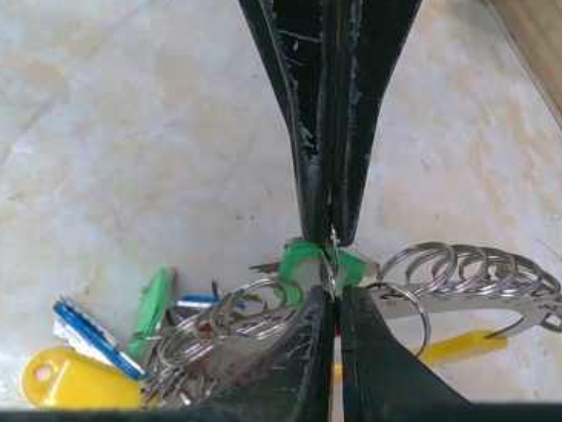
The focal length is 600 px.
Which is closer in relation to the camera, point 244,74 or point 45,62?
point 45,62

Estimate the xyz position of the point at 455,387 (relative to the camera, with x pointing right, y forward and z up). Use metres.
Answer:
(0.079, 0.264, -0.080)

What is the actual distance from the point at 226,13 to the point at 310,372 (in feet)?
0.835

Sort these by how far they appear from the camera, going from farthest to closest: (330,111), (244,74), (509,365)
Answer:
(244,74), (509,365), (330,111)

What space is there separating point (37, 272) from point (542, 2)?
29.0cm

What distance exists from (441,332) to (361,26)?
192 millimetres

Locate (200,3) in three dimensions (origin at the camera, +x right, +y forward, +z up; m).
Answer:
(-0.039, 0.310, 0.104)

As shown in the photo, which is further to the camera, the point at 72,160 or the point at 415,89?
the point at 415,89

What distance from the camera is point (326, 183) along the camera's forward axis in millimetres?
136

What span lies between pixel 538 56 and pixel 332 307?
274 mm

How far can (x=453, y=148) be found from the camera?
1.033 ft

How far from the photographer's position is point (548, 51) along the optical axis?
330 millimetres

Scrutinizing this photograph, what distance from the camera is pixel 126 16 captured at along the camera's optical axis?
0.976 feet

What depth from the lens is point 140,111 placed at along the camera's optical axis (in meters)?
0.280

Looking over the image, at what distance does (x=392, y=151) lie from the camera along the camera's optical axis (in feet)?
0.998

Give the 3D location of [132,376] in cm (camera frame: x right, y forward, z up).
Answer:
(-5.4, 22.8, -6.1)

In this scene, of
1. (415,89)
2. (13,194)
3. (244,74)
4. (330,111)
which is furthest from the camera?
(415,89)

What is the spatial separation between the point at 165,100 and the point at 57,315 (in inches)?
4.17

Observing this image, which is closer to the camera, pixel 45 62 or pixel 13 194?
pixel 13 194

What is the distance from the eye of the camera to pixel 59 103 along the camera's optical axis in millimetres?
272

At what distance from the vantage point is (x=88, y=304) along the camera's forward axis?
0.243 m

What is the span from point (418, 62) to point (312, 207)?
0.724 feet

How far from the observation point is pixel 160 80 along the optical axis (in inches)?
11.34
